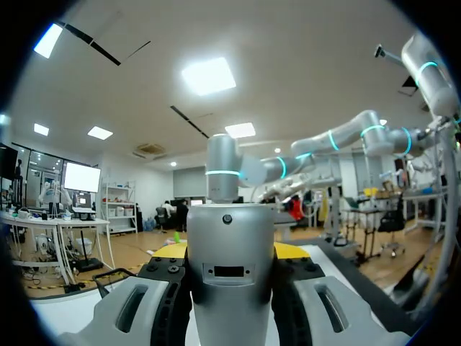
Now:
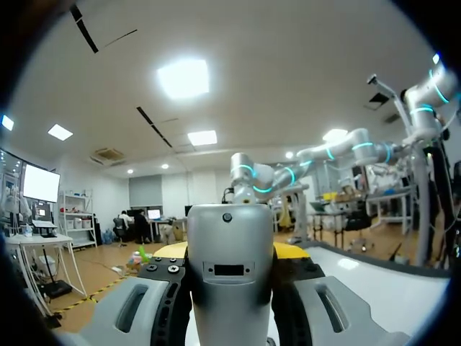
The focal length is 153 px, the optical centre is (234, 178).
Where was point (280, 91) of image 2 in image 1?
[308, 79]
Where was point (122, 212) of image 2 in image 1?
[165, 202]
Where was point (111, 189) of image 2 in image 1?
[154, 180]
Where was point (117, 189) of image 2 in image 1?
[161, 181]
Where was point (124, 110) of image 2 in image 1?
[159, 110]
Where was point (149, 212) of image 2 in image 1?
[192, 202]
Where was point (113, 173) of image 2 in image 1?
[156, 166]
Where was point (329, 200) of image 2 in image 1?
[369, 195]
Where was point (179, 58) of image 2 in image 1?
[198, 58]
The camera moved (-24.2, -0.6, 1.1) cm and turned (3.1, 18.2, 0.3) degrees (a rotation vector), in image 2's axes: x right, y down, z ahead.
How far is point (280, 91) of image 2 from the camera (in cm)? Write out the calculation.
In image 1: (308, 79)
Lens distortion: too large to triangulate
Depth ~ 206.7 cm
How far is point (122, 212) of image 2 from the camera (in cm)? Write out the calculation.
In image 1: (165, 202)
Lens distortion: too large to triangulate
Depth ~ 437.2 cm
